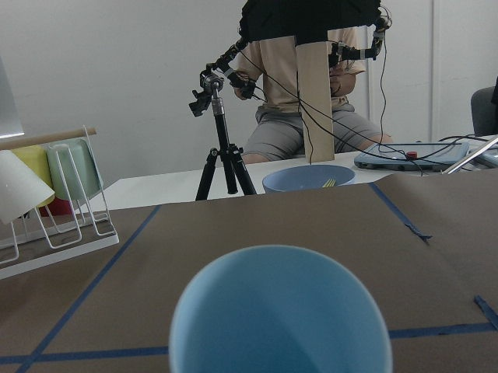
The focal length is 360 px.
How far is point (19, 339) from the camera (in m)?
0.35
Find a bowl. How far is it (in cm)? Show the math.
Position in the image: (310, 176)
Edge pixels: (262, 181), (354, 172)
Span in pixels = √((354 − 262)² + (181 − 172)²) = 92 px
Real span ≈ 19.8 cm
Distance from the camera = focal length × real span / span in pixels = 360 × 19.8 / 92 = 77.5 cm
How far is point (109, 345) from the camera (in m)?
0.33
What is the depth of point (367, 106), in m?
2.50
